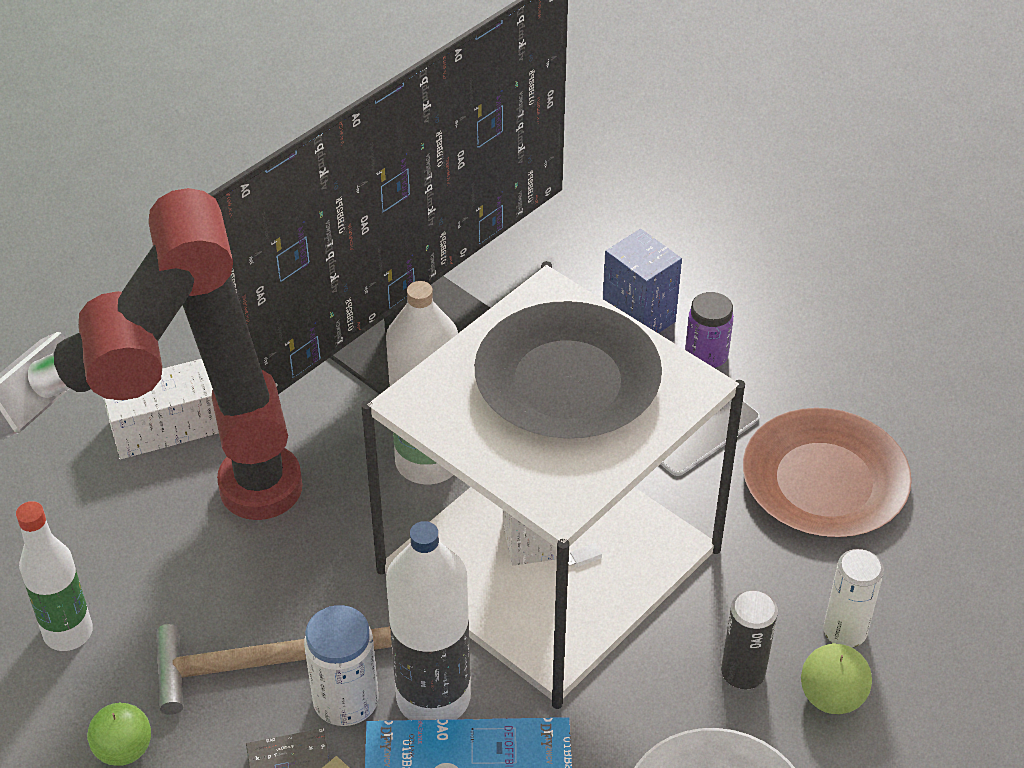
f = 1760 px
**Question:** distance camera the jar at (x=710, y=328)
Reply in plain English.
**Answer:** The estimated depth of the jar at (x=710, y=328) from the camera is 2.37 m.

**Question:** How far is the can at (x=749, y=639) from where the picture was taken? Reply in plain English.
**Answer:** The can at (x=749, y=639) sits 2.00 m from the camera.

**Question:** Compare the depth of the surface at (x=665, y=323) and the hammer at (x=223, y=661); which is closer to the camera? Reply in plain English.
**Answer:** Comparing how far the surface at (x=665, y=323) and the hammer at (x=223, y=661) are from the camera, the nearer is the hammer at (x=223, y=661).

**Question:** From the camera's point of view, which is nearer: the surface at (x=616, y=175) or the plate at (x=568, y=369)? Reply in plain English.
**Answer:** Out of the surface at (x=616, y=175) and the plate at (x=568, y=369), closest to the camera is the plate at (x=568, y=369).

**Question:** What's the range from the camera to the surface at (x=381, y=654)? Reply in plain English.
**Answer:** From the look of it, the surface at (x=381, y=654) is 2.11 m from the camera.

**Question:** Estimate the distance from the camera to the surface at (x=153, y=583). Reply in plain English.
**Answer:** The depth at the surface at (x=153, y=583) is 2.18 m.

